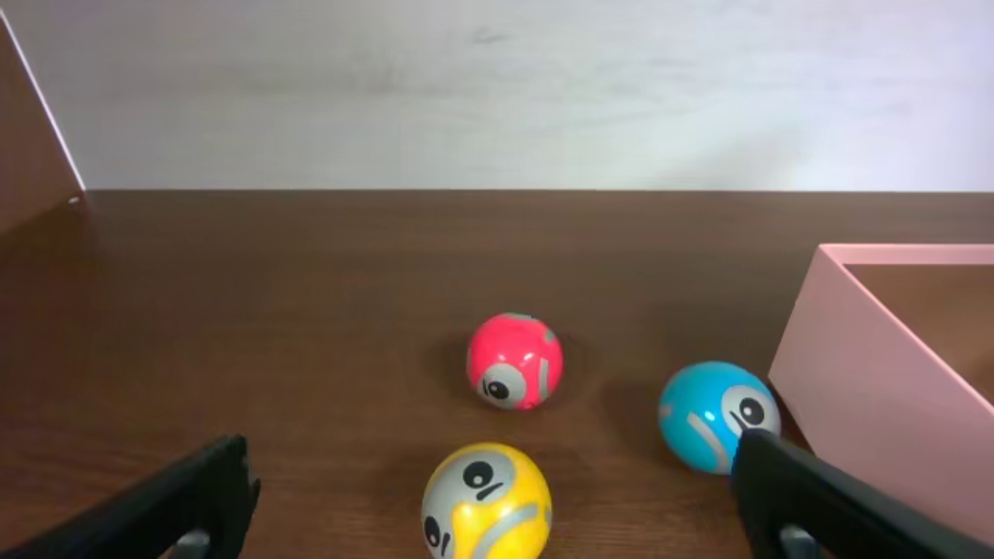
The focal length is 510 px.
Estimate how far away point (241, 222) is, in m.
0.554
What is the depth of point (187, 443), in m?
0.299
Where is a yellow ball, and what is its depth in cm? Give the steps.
Pixel: (488, 499)
Opposite edges: (423, 500), (550, 500)
Size in the image = 550 - 423 = 127 px
Actual size ≈ 5.4 cm
Distance from the camera = focal length · actual size / size in the image = 510 · 5.4 / 127 = 21.7 cm
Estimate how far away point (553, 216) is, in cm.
55.5
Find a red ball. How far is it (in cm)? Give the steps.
Pixel: (516, 351)
Opposite edges: (514, 314), (514, 409)
Size in the image = 409 - 314 = 95 px
Actual size ≈ 5.6 cm
Distance from the camera = focal length · actual size / size in the image = 510 · 5.6 / 95 = 30.1 cm
